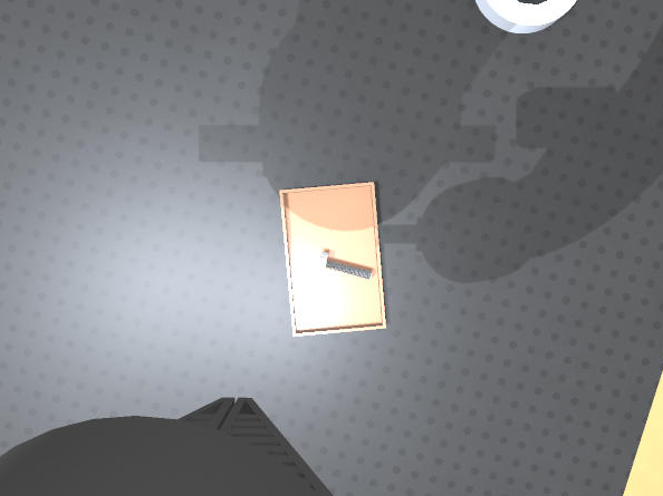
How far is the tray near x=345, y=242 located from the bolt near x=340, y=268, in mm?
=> Roughly 25 millimeters
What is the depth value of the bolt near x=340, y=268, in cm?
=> Roughly 40.4 centimeters
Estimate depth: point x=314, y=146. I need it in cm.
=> Roughly 41.1 centimeters
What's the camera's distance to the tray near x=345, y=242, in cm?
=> Roughly 41.5 centimeters
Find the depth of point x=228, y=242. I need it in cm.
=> Roughly 41.5 centimeters
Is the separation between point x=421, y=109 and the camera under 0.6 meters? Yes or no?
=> Yes
